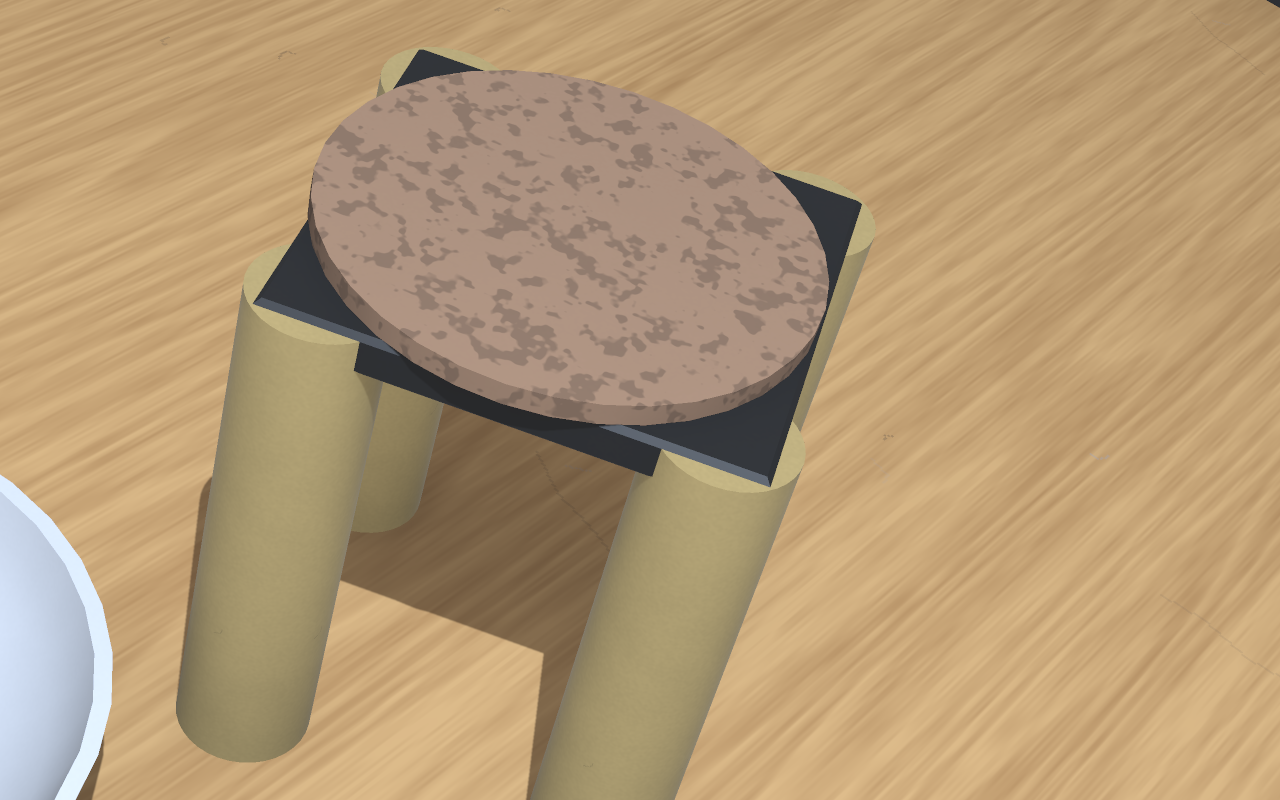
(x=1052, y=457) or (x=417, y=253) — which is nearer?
(x=417, y=253)

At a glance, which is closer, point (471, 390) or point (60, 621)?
point (471, 390)

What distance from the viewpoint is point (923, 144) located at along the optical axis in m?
0.63

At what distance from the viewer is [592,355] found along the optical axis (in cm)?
36.4

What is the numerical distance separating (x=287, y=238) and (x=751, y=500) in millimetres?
210

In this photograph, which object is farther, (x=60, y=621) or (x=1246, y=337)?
(x=1246, y=337)

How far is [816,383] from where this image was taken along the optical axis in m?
0.43

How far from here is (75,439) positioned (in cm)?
47.4

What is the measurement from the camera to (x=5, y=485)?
41.7 cm

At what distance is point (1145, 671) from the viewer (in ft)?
1.63

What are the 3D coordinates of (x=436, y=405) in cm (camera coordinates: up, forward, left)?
(-0.1, 45.9, 4.0)

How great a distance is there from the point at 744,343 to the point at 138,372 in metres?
0.17

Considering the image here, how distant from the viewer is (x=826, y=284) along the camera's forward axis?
1.286 feet

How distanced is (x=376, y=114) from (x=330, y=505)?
2.63 inches

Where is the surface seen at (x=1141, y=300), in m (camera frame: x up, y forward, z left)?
(0.025, 0.598, -0.127)

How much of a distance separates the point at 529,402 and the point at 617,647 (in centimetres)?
5.0

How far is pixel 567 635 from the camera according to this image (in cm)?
46.6
